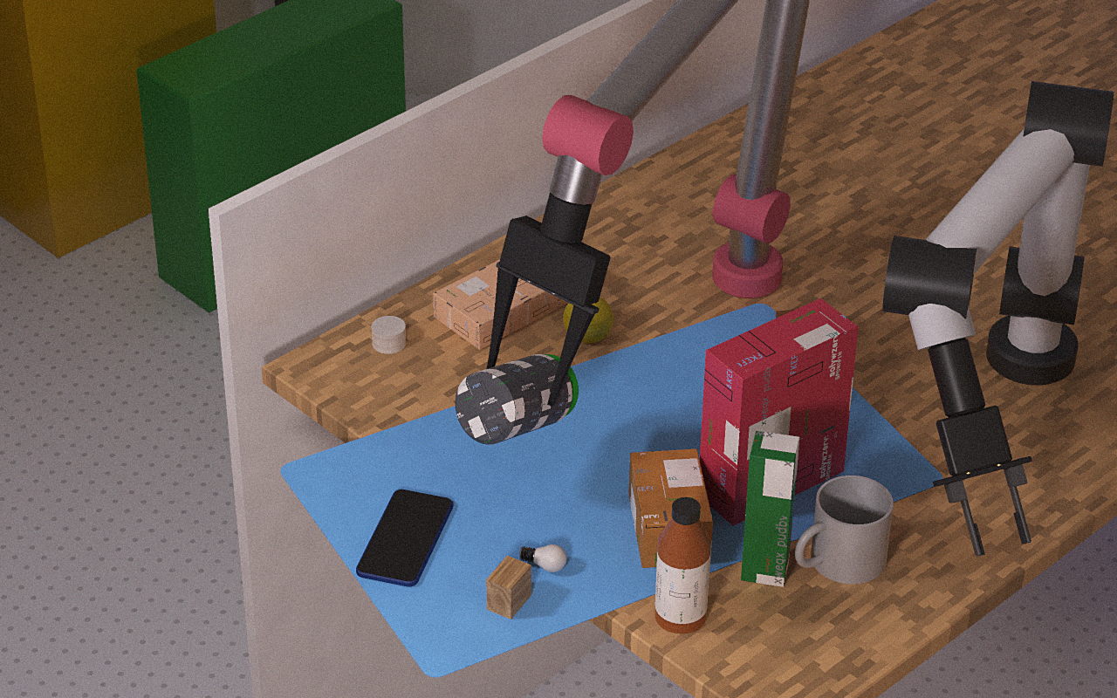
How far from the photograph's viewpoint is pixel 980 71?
3702mm

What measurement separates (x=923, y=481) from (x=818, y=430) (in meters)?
0.15

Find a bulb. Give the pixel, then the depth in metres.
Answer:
(544,557), 2.854 metres

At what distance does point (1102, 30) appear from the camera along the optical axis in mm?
3796

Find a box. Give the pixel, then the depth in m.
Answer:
(779, 397), 2.858 m

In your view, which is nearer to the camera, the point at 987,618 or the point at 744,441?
the point at 744,441

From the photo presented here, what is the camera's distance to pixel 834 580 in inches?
112.77

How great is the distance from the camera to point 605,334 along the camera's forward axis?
10.429ft

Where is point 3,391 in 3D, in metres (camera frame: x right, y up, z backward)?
(-0.989, -0.075, -4.613)

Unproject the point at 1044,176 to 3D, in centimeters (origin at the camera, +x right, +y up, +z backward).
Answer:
(52.4, 18.6, -279.5)

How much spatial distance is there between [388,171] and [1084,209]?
0.93m

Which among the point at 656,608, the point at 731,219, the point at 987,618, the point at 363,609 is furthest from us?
the point at 987,618

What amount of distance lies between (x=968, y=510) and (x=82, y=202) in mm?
2565

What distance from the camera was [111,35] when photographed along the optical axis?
4761mm

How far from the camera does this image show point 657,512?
2853mm

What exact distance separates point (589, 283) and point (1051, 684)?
158.5 centimetres

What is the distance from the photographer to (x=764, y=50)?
3.12 metres

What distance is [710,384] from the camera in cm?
286.0

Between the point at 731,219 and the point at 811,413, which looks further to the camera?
the point at 731,219
